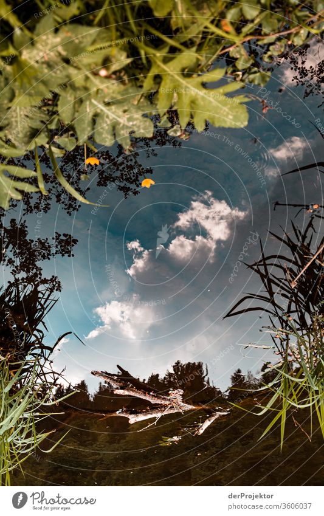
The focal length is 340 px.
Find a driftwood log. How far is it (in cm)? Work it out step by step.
Position in the image: (153, 398)
Edge pixels: (91, 371), (213, 421)
Apparent size = √((213 - 91)² + (421 - 371)²) = 132 px
True size ≈ 118.0 cm
Depth = focal length × true size / apparent size = 340 × 118.0 / 132 = 303.9 cm
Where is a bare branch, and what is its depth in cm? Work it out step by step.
Position in the image: (210, 422)
Edge pixels: (194, 434), (229, 410)
Apparent size = √((229 - 194)² + (434 - 410)²) = 42 px
True size ≈ 38.6 cm
Depth = focal length × true size / apparent size = 340 × 38.6 / 42 = 312.5 cm
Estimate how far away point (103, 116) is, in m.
1.486
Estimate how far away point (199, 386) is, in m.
3.265
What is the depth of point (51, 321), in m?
3.088
